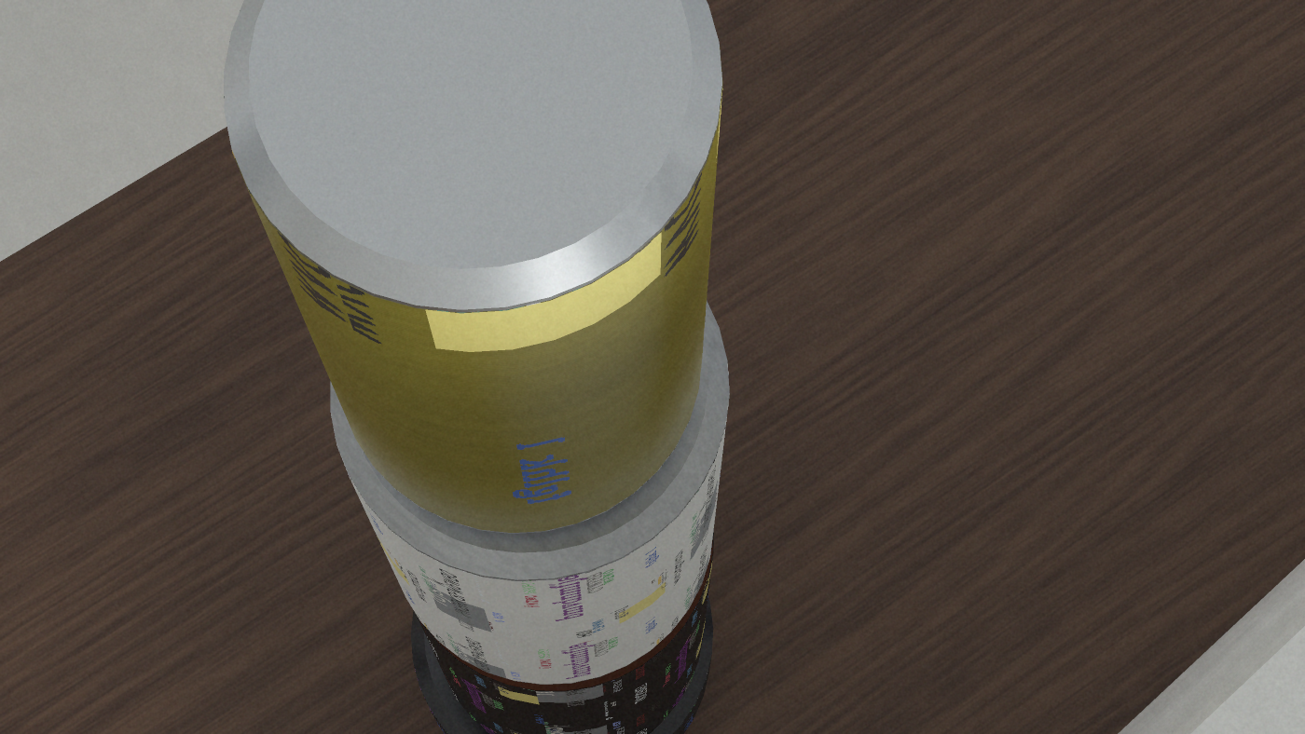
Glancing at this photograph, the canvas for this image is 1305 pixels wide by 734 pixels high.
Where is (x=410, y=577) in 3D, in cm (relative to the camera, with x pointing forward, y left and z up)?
(42.8, 4.8, -4.2)

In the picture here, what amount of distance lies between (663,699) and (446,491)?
8.27 inches

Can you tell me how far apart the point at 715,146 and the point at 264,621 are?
15.25 inches

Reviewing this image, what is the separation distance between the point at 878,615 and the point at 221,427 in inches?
8.15

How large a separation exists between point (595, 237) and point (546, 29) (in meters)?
0.030

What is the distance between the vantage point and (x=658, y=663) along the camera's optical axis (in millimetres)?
509

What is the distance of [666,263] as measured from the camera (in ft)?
0.964

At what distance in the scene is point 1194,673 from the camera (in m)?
0.538

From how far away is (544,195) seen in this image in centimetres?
27.7

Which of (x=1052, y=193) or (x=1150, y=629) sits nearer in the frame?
(x=1150, y=629)

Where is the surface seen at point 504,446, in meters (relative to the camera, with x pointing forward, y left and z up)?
(0.333, 0.023, -0.012)

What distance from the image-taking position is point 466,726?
1.959ft

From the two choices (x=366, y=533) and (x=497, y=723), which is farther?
(x=366, y=533)

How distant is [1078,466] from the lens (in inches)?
25.92

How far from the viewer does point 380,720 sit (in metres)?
0.633

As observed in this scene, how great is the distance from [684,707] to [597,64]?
1.134 ft

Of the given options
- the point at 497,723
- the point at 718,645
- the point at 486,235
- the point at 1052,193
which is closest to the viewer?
the point at 486,235

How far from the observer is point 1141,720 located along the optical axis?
0.557 m

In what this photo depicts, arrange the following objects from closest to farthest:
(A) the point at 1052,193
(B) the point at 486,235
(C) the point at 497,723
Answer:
(B) the point at 486,235 < (C) the point at 497,723 < (A) the point at 1052,193

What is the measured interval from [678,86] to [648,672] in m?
0.251

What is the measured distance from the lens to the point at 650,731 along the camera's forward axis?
23.50 inches

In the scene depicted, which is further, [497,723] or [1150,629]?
[1150,629]

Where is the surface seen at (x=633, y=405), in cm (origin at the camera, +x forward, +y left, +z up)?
(33.8, 0.3, -0.6)
